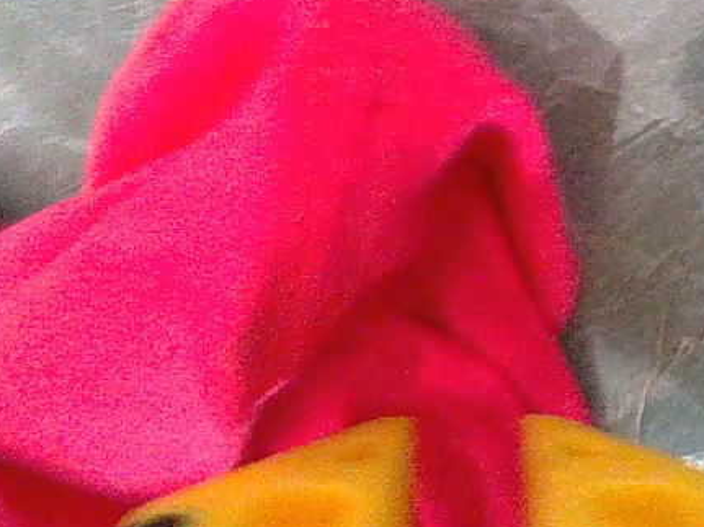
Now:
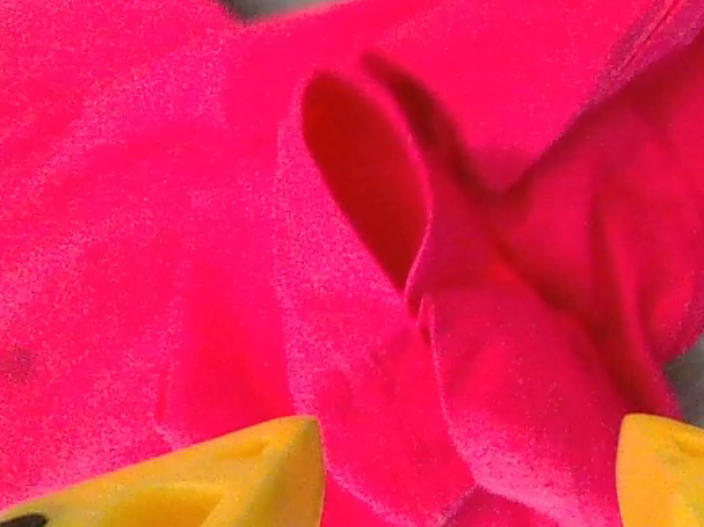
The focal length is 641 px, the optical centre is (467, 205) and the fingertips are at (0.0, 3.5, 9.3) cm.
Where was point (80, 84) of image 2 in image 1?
out of view
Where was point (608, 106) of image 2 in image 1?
[344, 331]
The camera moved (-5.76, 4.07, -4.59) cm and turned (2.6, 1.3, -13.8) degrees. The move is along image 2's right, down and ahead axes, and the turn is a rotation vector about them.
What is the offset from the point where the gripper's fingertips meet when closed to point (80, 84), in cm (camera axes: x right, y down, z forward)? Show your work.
In image 1: out of view, so can't triangulate
Estimated depth ≈ 22.1 cm
Right of the camera ≈ -13.5 cm
Down from the camera ≈ -4.2 cm
From the fingertips = (right, down, depth) − fingertips = (-13.5, -4.2, 22.1) − (0.0, 3.5, 9.3) = (-13.5, -7.7, 12.8) cm
Between the fingers? no
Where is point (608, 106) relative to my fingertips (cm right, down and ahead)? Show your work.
In image 1: (344, 331)
Lens distortion: small
Corrected for the turn = (344, 331) rotated by (-2.6, -1.3, 13.8) degrees = (297, 327)
Shift in x = 297 − 608 = -311 px
Pixels from centre = 297 − 467 = -170 px
Depth = (focal length × move right − pixels from centre × move ahead) ÷ shift = (641 × (-5.76) − (-170) × (-4.59)) ÷ (-311) = (-3692.16 − 780.3) ÷ (-311) = -4472.46 ÷ (-311) = 14.4 cm
Right of the camera = (x − centre x) × depth ÷ focal length = (608 − 467) × 14.4 ÷ 641 = 3.2 cm
Down from the camera = (y − centre y) × depth ÷ focal length = (106 − 205) × 14.4 ÷ 641 = -2.2 cm
From the fingertips = (right, down, depth) − fingertips = (3.2, -2.2, 14.4) − (0.0, 3.5, 9.3) = (3.2, -5.7, 5.1) cm
Between the fingers? no
